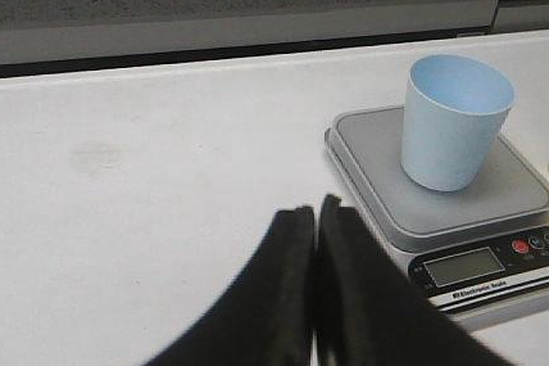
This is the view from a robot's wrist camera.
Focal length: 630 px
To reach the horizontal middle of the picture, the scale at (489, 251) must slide left.
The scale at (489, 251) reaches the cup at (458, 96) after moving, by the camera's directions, 0.02 m left, 0.11 m up and 0.03 m forward.
